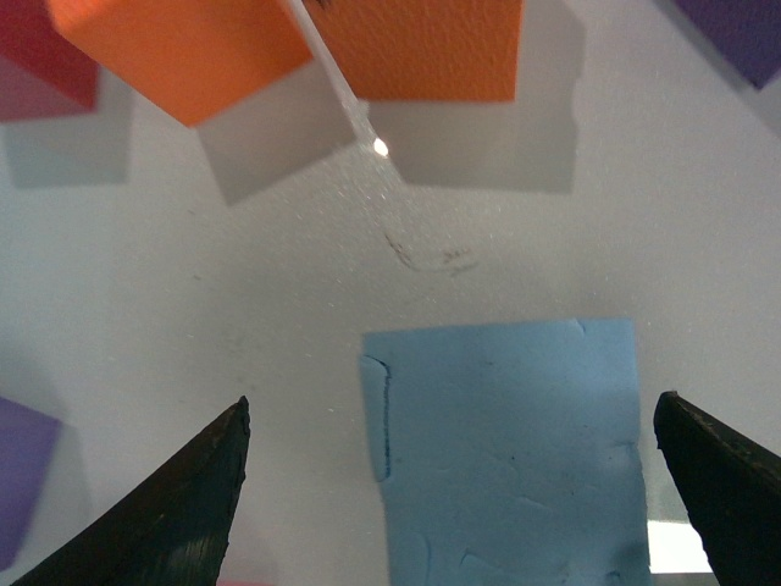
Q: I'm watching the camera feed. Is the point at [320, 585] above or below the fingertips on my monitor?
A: below
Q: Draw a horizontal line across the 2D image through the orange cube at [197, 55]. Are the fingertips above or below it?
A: below
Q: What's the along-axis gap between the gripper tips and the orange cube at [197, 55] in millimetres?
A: 112 mm
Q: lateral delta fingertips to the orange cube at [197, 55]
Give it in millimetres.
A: 76 mm to the left
